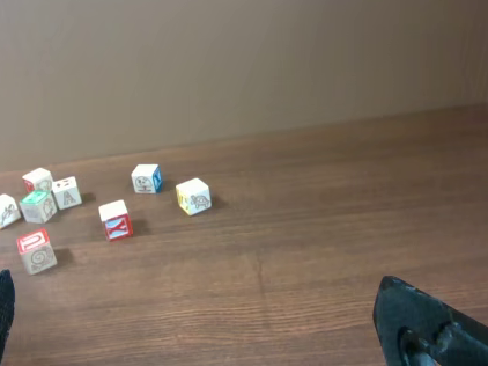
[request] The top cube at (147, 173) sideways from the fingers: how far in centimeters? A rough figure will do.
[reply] left 7
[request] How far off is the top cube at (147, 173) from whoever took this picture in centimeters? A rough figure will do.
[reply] 51
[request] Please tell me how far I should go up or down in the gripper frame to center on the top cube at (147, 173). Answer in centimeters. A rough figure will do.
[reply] down 16
